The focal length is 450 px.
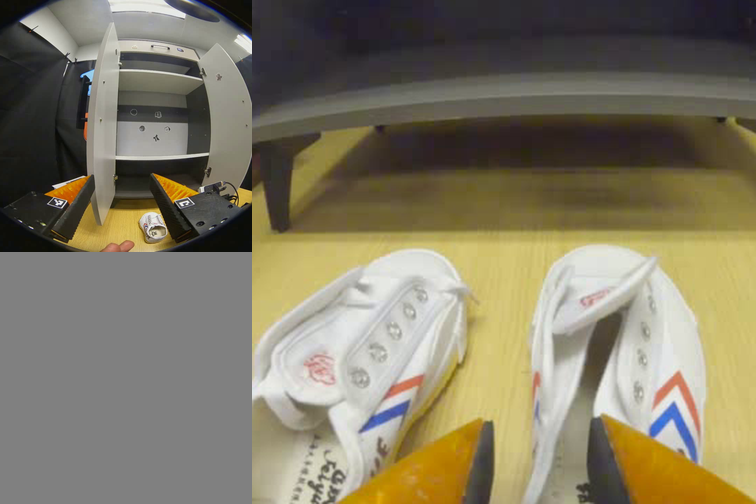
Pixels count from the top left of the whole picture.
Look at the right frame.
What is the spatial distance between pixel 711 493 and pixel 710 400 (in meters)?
0.126

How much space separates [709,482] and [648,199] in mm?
294

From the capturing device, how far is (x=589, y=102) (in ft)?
0.792

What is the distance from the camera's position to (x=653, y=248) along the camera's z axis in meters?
0.300

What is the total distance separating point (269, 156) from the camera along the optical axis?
322 mm

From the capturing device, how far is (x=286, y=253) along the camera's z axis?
346 millimetres

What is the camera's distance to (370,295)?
0.676ft

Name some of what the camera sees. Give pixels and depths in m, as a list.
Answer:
- grey shoe cabinet [536, 88]: 0.255 m

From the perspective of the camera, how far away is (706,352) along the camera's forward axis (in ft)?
0.728

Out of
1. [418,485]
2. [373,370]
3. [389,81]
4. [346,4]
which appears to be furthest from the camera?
[346,4]

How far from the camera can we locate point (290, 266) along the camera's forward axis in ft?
1.080

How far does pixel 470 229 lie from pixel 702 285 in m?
0.181

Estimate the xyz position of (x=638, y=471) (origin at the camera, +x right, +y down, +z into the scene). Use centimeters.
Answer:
(3.6, 6.8, 10.1)

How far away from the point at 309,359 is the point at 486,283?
5.82 inches

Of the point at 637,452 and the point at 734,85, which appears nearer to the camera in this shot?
the point at 637,452

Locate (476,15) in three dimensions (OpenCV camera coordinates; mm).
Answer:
(-35, -312, 437)

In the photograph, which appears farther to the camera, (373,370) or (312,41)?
(312,41)

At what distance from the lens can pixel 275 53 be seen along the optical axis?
1.090 ft
